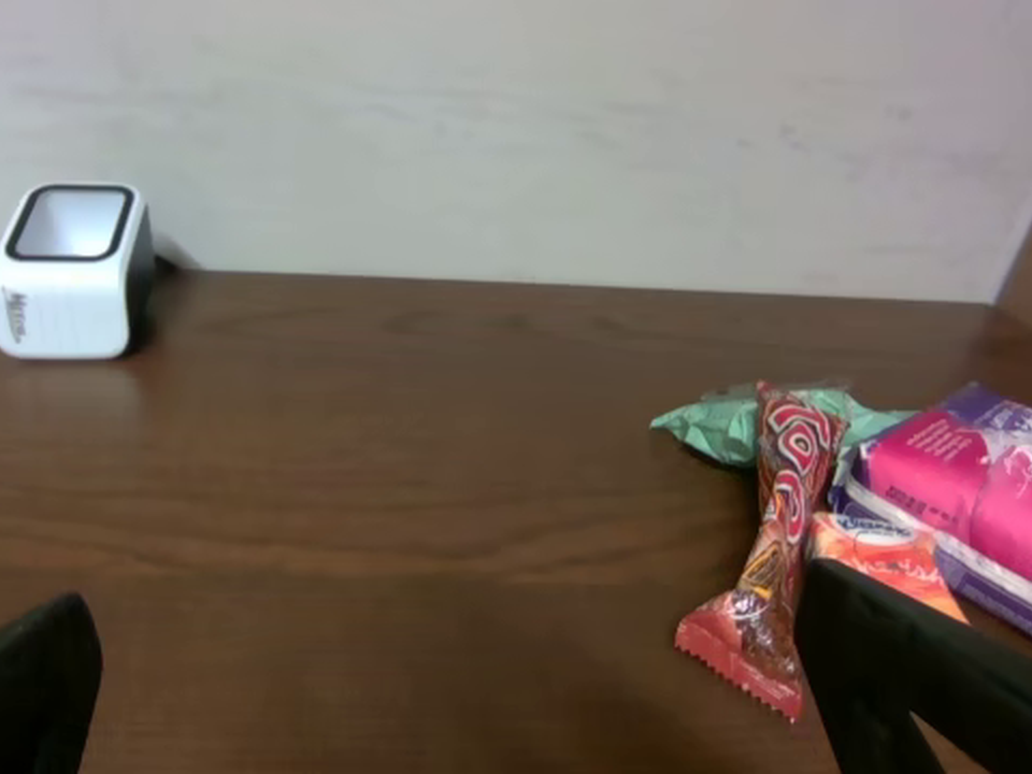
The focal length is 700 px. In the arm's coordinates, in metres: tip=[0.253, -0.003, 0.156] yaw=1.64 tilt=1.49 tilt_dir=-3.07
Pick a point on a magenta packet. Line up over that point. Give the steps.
Magenta packet: at (994, 469)
Where the gripper would land: below the image
Error right in the image ≈ 0.270 m
Error up in the image ≈ 0.199 m
Image right, in the arm's axes = (cos(yaw), sin(yaw)) = (cos(1.64), sin(1.64)) = (-0.069, 0.998)
Image up, in the arm's axes = (-sin(yaw), cos(yaw)) = (-0.998, -0.069)
Move = error right × image right + error up × image up = 0.270 × (-0.069, 0.998) + 0.199 × (-0.998, -0.069) = (-0.217, 0.256) m
Target = tip + move = (0.253, -0.003) + (-0.217, 0.256) = (0.036, 0.253) m
Length of the move = √((-0.217)² + 0.256²) = 0.336 m
Lined up to begin with (within 0.02 m)? 0.336 ≥ 0.02, so no
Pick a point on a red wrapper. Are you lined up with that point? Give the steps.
Red wrapper: at (736, 633)
Where the gripper would land: below the image
Error right in the image ≈ 0.133 m
Error up in the image ≈ 0.130 m
Image right, in the arm's axes = (cos(yaw), sin(yaw)) = (cos(1.64), sin(1.64)) = (-0.069, 0.998)
Image up, in the arm's axes = (-sin(yaw), cos(yaw)) = (-0.998, -0.069)
Move = error right × image right + error up × image up = 0.133 × (-0.069, 0.998) + 0.130 × (-0.998, -0.069) = (-0.139, 0.124) m
Target = tip + move = (0.253, -0.003) + (-0.139, 0.124) = (0.114, 0.121) m
Length of the move = √((-0.139)² + 0.124²) = 0.186 m
Lined up (within 0.02 m)? 0.186 ≥ 0.02, so no
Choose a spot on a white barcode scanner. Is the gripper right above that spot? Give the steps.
White barcode scanner: at (72, 267)
Where the gripper would land: below the image
Error right in the image ≈ -0.215 m
Error up in the image ≈ 0.339 m
Image right, in the arm's axes = (cos(yaw), sin(yaw)) = (cos(1.64), sin(1.64)) = (-0.069, 0.998)
Image up, in the arm's axes = (-sin(yaw), cos(yaw)) = (-0.998, -0.069)
Move = error right × image right + error up × image up = -0.215 × (-0.069, 0.998) + 0.339 × (-0.998, -0.069) = (-0.323, -0.238) m
Target = tip + move = (0.253, -0.003) + (-0.323, -0.238) = (-0.070, -0.241) m
Length of the move = √((-0.323)² + (-0.238)²) = 0.401 m
Lined up (within 0.02 m)? 0.401 ≥ 0.02, so no
